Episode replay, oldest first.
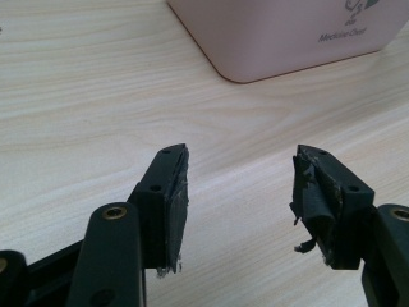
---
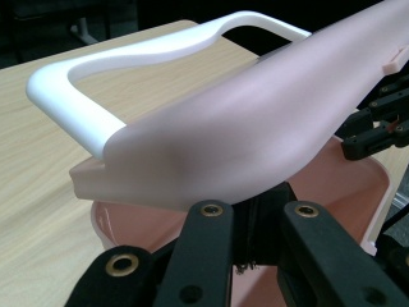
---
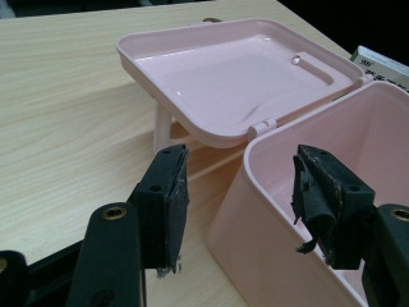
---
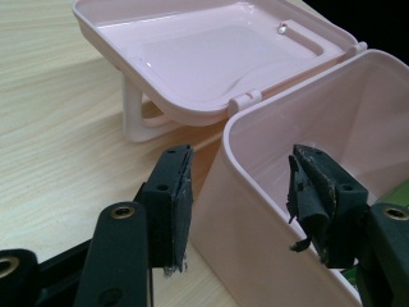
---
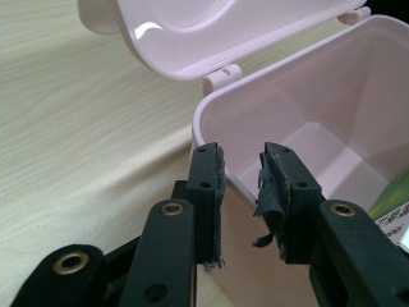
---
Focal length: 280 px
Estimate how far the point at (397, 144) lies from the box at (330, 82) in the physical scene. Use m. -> approximately 0.089 meters
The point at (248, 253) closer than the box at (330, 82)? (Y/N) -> Y
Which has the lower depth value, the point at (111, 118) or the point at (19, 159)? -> the point at (19, 159)
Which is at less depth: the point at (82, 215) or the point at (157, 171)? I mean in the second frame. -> the point at (157, 171)
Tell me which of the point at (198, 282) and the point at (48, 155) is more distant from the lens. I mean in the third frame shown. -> the point at (48, 155)
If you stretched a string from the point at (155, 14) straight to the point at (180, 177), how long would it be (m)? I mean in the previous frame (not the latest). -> approximately 0.219 meters
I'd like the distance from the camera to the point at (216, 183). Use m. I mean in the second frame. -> approximately 0.081 meters
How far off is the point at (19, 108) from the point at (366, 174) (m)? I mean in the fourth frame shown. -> approximately 0.366 meters
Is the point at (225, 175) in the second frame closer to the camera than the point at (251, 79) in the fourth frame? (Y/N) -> Y
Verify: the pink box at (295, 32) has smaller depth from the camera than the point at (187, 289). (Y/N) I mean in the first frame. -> N
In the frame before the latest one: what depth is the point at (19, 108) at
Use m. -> approximately 0.270 meters
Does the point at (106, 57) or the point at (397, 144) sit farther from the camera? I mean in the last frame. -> the point at (106, 57)
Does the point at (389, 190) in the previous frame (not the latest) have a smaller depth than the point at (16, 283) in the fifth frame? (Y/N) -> N
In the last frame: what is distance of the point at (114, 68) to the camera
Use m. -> approximately 0.308 meters
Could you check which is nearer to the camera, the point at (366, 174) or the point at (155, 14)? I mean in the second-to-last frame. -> the point at (155, 14)
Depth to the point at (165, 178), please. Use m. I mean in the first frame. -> approximately 0.082 meters
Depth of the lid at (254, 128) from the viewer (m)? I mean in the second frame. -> approximately 0.078 meters
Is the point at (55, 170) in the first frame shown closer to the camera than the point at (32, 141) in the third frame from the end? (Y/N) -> Y
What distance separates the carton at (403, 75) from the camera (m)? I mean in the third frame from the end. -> approximately 0.373 meters
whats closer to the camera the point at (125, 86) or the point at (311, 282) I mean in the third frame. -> the point at (311, 282)
